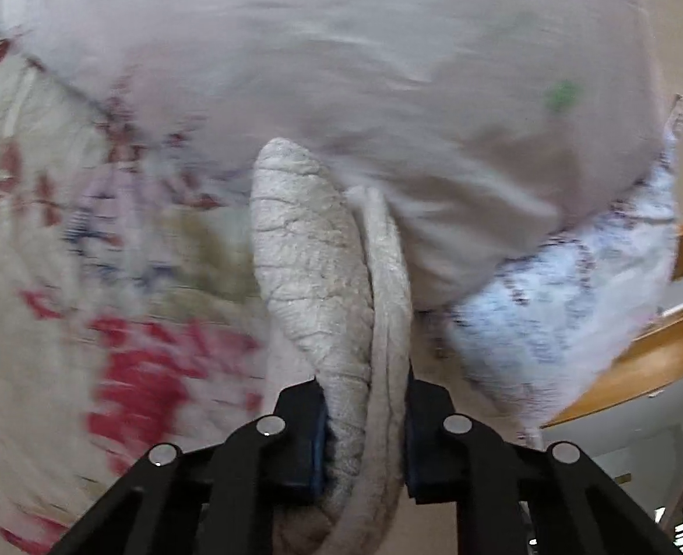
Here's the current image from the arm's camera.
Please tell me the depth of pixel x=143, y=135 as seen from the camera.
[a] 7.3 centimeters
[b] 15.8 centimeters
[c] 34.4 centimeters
b
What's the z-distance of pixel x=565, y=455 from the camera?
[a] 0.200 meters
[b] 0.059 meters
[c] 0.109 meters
b
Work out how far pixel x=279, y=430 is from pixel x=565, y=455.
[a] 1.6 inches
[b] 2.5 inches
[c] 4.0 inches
b
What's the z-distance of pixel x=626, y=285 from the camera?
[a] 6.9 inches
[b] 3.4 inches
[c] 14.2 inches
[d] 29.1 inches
c
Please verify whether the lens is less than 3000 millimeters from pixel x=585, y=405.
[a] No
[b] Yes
b
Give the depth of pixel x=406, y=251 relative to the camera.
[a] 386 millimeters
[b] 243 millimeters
b
